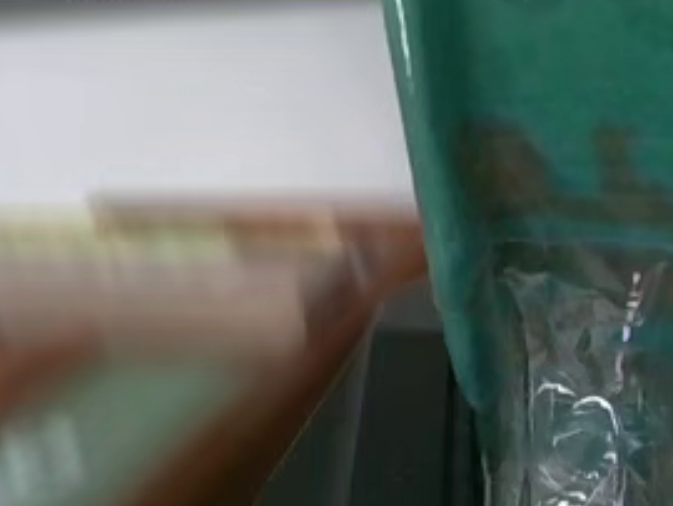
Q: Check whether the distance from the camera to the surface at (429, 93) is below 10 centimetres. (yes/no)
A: Yes
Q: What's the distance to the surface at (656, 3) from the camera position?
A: 6.5 centimetres
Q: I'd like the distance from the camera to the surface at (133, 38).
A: 82.1 centimetres
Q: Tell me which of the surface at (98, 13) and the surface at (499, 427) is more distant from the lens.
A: The surface at (98, 13)
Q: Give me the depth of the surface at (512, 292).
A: 7.3 centimetres
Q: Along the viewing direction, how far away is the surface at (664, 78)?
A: 6.6 centimetres
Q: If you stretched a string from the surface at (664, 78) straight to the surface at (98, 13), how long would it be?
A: 80.9 centimetres
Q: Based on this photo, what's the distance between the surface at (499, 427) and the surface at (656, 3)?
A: 3.4 centimetres
